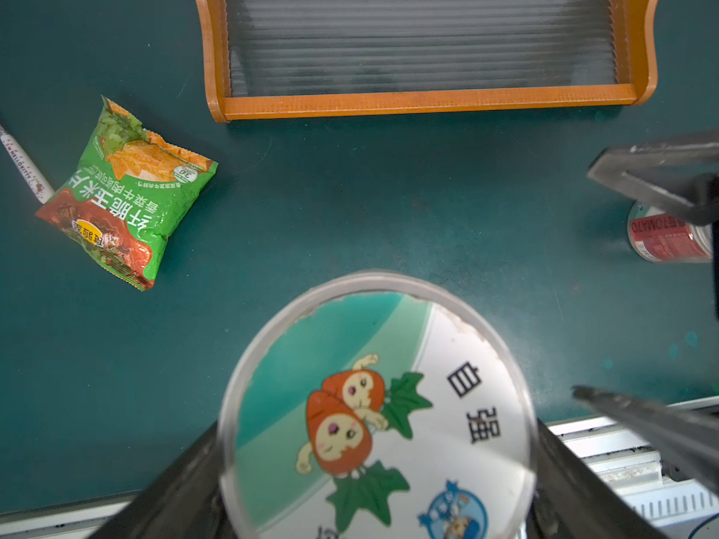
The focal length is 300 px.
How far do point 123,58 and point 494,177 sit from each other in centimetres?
43.6

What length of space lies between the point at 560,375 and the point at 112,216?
50.2 centimetres

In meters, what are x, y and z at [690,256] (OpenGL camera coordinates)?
(0.349, 0.012, -0.294)

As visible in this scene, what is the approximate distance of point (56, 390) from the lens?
13.63 inches

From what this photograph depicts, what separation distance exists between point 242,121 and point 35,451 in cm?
39.5

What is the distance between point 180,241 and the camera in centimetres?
34.6

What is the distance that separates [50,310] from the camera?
345 mm

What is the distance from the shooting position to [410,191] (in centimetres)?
34.7

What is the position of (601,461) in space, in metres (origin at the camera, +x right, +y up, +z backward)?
(0.288, -0.213, -0.346)

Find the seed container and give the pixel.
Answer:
(375, 411)

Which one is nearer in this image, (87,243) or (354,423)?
(354,423)

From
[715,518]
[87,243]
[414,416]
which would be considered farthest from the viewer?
[715,518]

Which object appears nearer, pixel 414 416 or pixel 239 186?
pixel 414 416

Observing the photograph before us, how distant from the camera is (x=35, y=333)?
0.346 meters

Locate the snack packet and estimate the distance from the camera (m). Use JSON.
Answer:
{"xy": [130, 205], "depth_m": 0.301}

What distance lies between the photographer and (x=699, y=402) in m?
0.347

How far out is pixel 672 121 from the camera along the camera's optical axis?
34.8cm

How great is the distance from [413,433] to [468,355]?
2.0cm

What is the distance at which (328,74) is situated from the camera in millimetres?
341
